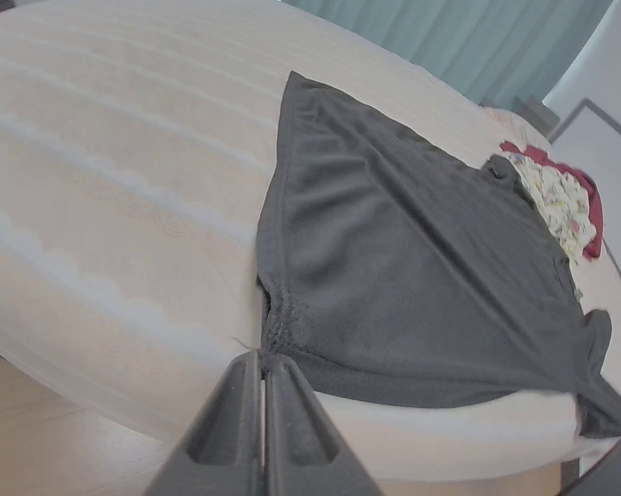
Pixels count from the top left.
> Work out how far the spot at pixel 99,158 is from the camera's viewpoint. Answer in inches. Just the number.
6.2
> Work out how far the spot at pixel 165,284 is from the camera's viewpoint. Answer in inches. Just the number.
5.5
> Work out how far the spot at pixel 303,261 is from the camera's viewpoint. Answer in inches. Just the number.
7.0
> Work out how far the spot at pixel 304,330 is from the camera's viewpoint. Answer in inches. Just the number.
5.9
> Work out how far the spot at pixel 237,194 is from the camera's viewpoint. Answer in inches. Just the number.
7.8
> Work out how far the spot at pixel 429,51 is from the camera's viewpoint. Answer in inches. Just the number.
51.8
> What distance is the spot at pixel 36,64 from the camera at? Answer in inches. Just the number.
6.8
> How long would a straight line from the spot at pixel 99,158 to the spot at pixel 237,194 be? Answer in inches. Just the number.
4.4
